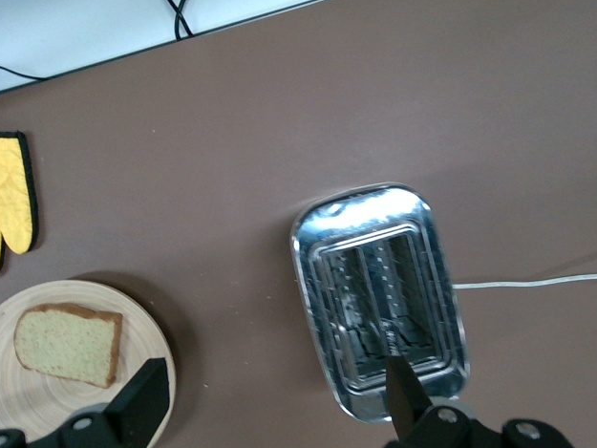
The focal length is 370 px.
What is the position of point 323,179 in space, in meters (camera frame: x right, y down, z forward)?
(0.038, -0.068, 0.559)

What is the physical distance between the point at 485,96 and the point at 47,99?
663 millimetres

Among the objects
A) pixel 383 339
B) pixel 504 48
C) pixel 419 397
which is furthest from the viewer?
pixel 504 48

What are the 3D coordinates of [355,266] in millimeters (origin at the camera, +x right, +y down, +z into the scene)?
(62, 45, 399)

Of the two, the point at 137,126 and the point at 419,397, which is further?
the point at 137,126

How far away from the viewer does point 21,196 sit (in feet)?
1.803

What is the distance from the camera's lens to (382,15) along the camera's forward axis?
54.9cm

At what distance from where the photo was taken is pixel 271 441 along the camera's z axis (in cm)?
57.6

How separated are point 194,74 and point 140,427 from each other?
0.535 meters

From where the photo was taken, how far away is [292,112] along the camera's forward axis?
0.556 metres

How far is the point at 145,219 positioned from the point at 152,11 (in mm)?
312

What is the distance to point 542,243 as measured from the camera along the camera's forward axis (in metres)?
0.556

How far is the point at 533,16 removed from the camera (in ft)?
1.789

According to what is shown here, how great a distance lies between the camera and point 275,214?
562 millimetres

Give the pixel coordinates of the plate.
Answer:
(52, 409)

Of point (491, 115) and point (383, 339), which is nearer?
point (383, 339)

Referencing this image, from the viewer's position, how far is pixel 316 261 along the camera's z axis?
38.2 cm

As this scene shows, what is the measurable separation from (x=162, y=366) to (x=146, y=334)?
0.453 m
